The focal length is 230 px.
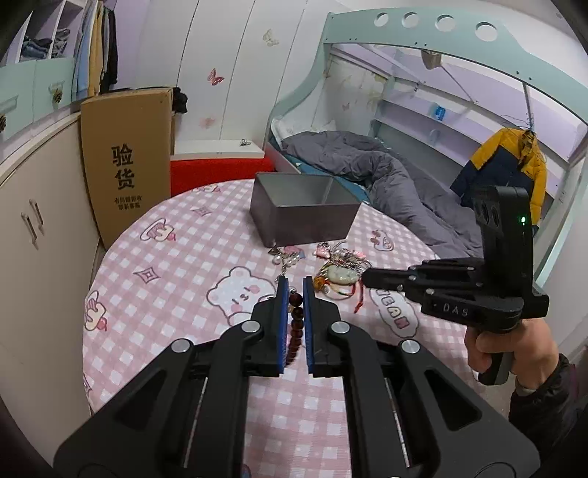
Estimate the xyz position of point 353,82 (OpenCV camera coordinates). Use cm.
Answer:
(53.3, -134.0, 175.4)

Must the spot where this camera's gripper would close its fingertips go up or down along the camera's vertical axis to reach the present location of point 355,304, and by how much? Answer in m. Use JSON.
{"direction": "down", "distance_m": 0.060}

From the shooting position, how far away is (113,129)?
25.79 inches

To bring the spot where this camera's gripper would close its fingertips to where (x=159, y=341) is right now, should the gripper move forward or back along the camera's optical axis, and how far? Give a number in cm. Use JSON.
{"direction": "forward", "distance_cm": 3.2}

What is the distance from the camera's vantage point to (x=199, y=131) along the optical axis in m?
1.49

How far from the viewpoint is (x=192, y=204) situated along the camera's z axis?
13.37 inches

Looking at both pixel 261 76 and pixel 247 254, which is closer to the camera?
pixel 247 254

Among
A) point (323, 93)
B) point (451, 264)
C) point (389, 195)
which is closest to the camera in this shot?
point (451, 264)

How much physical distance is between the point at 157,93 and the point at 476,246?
1588 mm

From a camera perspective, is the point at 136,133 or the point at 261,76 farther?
the point at 261,76

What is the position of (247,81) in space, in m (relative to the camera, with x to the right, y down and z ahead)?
(-0.356, -1.082, 1.409)

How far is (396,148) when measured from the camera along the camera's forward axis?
2.03 metres

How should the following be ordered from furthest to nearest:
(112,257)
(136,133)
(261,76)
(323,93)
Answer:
1. (323,93)
2. (261,76)
3. (136,133)
4. (112,257)

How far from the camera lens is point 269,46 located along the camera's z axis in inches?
50.49

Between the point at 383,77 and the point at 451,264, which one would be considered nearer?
the point at 451,264

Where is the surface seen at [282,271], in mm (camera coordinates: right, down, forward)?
(-17, 55, 278)

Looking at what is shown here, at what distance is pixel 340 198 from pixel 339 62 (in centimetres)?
184.7

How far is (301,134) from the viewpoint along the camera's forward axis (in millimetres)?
1623

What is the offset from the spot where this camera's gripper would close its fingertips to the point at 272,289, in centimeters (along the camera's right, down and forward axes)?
(-2.7, 3.7, 12.1)

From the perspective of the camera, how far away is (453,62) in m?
1.21

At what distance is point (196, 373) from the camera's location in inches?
2.39

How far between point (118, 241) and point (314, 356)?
0.975 feet

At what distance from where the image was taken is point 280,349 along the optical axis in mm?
71

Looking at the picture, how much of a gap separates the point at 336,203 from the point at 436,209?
41.51 inches

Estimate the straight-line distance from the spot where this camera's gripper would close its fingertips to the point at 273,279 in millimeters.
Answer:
139

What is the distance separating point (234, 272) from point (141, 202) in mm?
980

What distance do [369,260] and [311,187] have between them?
0.517 feet
